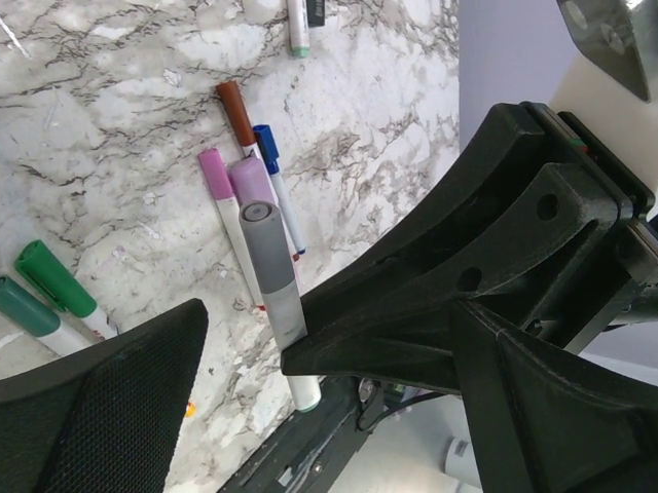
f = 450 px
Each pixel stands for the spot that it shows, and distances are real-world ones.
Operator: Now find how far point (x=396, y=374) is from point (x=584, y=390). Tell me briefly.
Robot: Close to 4.4 inches.
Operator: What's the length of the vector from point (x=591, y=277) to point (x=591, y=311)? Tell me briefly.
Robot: Close to 0.4 inches.
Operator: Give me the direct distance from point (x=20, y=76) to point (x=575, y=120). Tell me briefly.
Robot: Looks like 8.6 inches.
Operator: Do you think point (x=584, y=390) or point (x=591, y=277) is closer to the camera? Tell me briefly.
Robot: Point (x=584, y=390) is in front.
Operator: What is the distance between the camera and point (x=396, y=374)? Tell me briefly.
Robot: 6.9 inches.
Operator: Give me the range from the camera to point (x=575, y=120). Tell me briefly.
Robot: Point (x=575, y=120) sits about 5.8 inches away.
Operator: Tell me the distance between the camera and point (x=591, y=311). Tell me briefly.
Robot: Depth: 5.4 inches.
